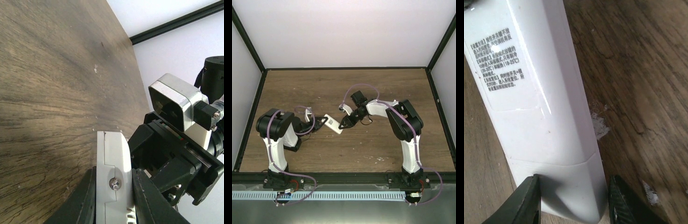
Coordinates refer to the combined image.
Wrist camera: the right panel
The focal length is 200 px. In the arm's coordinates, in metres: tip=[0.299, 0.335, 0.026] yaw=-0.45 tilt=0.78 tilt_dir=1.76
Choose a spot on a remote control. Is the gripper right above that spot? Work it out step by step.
Remote control: at (535, 95)
Going straight down, the gripper lands at: (583, 187)
Gap right in the image ≈ -0.004 m
Gap up in the image ≈ 0.039 m
Image right, in the arm's axes = (cos(yaw), sin(yaw)) = (cos(-0.45), sin(-0.45)) = (0.900, -0.435)
Image up, in the arm's axes = (-sin(yaw), cos(yaw)) = (0.435, 0.900)
Move = gap right × image right + gap up × image up = -0.004 × (0.900, -0.435) + 0.039 × (0.435, 0.900) = (0.013, 0.037) m
Target = tip + move = (0.299, 0.335) + (0.013, 0.037) = (0.312, 0.372) m
Length of the move = √(0.013² + 0.037²) = 0.039 m
Lined up (within 0.02 m)? 0.039 ≥ 0.02, so no
